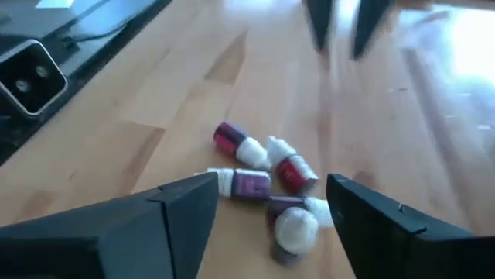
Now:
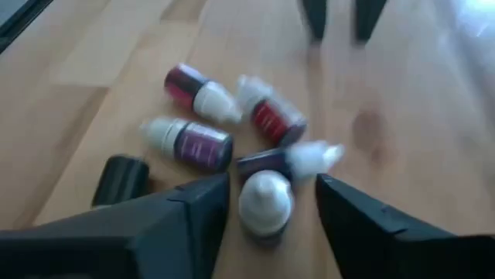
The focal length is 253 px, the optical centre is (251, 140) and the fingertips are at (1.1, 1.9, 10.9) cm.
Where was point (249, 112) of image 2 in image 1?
[275, 164]
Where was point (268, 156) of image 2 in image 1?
[292, 200]
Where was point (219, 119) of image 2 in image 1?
[254, 166]
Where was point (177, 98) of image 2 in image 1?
[223, 146]
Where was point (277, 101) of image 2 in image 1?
[297, 159]
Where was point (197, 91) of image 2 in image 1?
[240, 143]
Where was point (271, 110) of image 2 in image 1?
[293, 165]
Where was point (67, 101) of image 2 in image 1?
[131, 136]
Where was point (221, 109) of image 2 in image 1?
[257, 158]
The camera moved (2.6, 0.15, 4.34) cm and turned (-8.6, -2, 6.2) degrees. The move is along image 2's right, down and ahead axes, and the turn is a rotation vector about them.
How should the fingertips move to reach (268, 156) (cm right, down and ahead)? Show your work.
In image 1: (292, 200)
Lens distortion: small
Corrected for the turn = (292, 200) rotated by (8.6, 2, -6.2) degrees = (304, 156)
Parallax in x = 304 - 268 = 36 px
Pixels from centre = 304 - 251 = 53 px
Depth = (focal length * move right - pixels from centre * move ahead) / parallax = (253 * 2.6 - 53 * 4.34) / 36 = (657.8 - 230.02) / 36 = 427.78 / 36 = 11.9 cm
Right of the camera = (x - centre x) * depth / focal length = (268 - 251) * 11.9 / 253 = 0.8 cm
Down from the camera = (y - centre y) * depth / focal length = (156 - 140) * 11.9 / 253 = 0.8 cm
Offset = (right, down, depth) - fingertips = (0.8, 0.8, 11.9) - (1.1, 1.9, 10.9) = (-0.3, -1.1, 1.0) cm
If I closed now, would that point be between the fingertips? maybe
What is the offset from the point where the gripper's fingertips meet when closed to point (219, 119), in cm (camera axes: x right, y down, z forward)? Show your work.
In image 1: (254, 166)
Lens distortion: small
Corrected for the turn = (254, 166) rotated by (8.6, 2, -6.2) degrees = (264, 127)
Parallax in x = 264 - 219 = 45 px
Pixels from centre = 264 - 251 = 13 px
Depth = (focal length * move right - pixels from centre * move ahead) / parallax = (253 * 2.6 - 13 * 4.34) / 45 = (657.8 - 56.42) / 45 = 601.38 / 45 = 13.4 cm
Right of the camera = (x - centre x) * depth / focal length = (219 - 251) * 13.4 / 253 = -1.7 cm
Down from the camera = (y - centre y) * depth / focal length = (119 - 140) * 13.4 / 253 = -1.1 cm
Offset = (right, down, depth) - fingertips = (-1.7, -1.1, 13.4) - (1.1, 1.9, 10.9) = (-2.8, -3.0, 2.5) cm
If I closed now, would that point be between the fingertips? no
